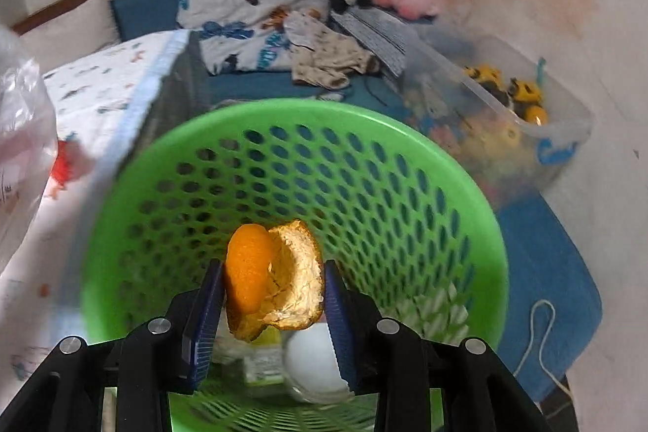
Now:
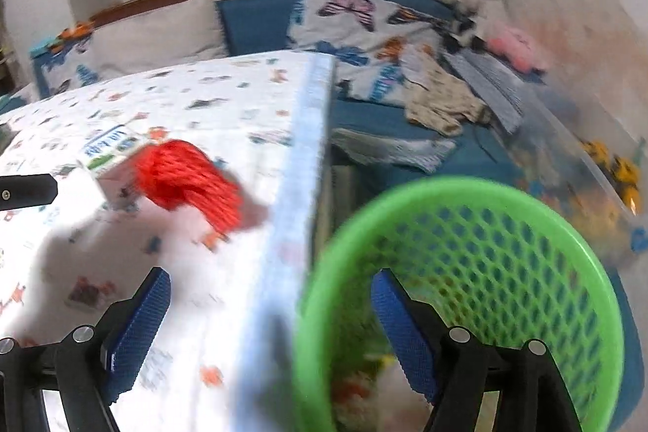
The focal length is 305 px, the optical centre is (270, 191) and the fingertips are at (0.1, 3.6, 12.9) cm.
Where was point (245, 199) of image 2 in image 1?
[81, 156]
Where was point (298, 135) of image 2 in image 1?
[134, 100]
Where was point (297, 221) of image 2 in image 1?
[113, 163]
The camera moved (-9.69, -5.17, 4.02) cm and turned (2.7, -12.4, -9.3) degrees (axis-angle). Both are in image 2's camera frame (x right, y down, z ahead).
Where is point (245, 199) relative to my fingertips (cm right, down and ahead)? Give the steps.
Match in image 1: (81, 156)
Lens distortion: too large to triangulate
Depth by eye ≈ 25.0 cm
Right of the camera = (x − centre x) × depth / focal length = (245 − 270) × 25.0 / 305 = -2.0 cm
Down from the camera = (y − centre y) × depth / focal length = (199 − 191) × 25.0 / 305 = 0.7 cm
Offset = (right, down, depth) − fingertips = (-2.0, 0.7, 25.0) − (0.1, 3.6, 12.9) = (-2.1, -2.9, 12.1) cm
Between the fingers? no
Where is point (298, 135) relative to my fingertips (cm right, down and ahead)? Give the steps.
Match in image 1: (134, 100)
Lens distortion: too large to triangulate
Depth by eye ≈ 30.8 cm
Right of the camera = (x − centre x) × depth / focal length = (298 − 270) × 30.8 / 305 = 2.8 cm
Down from the camera = (y − centre y) × depth / focal length = (135 − 191) × 30.8 / 305 = -5.7 cm
Offset = (right, down, depth) − fingertips = (2.8, -5.7, 30.8) − (0.1, 3.6, 12.9) = (2.7, -9.3, 17.9) cm
Between the fingers? no
